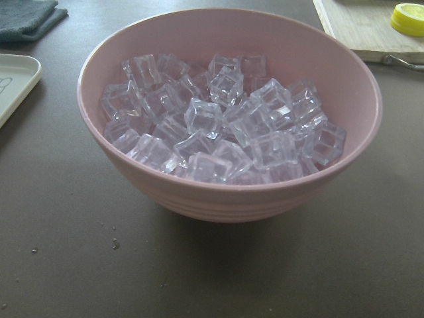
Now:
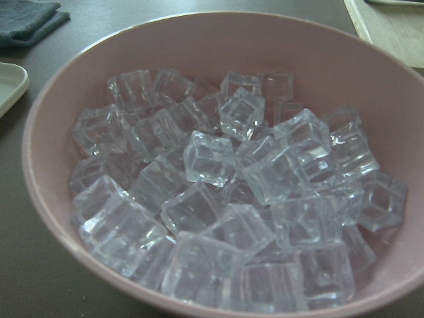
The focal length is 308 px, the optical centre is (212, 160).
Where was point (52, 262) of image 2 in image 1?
[85, 206]
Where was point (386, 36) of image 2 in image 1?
[344, 25]
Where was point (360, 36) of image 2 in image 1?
[323, 25]
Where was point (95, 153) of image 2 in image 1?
[117, 118]
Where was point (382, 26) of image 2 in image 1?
[341, 16]
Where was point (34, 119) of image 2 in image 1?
[78, 90]
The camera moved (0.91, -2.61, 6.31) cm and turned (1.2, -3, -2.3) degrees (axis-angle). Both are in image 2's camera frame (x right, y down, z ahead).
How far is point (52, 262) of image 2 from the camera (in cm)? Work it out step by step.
Same point in image 1: (85, 206)
Lens distortion: small
Without the rotation = (85, 206) rotated by (-1.2, 3, 2.3) degrees = (101, 207)
Parallax in y = 207 - 262 = -55 px
Pixels from centre = 207 - 160 = 47 px
Depth = (focal length * move down - pixels from centre * move ahead) / parallax = (308 * (-2.61) - 47 * 6.31) / (-55) = (-803.88 - 296.57) / (-55) = -1100.45 / (-55) = 20.0 cm
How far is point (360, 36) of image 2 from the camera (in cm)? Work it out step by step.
Same point in image 1: (323, 25)
Lens distortion: small
Without the rotation = (323, 25) rotated by (-1.2, 3, 2.3) degrees = (346, 35)
Parallax in x = 346 - 360 = -14 px
Pixels from centre = 346 - 212 = 134 px
Depth = (focal length * move right - pixels from centre * move ahead) / parallax = (308 * 0.91 - 134 * 6.31) / (-14) = (280.28 - 845.54) / (-14) = -565.26 / (-14) = 40.4 cm
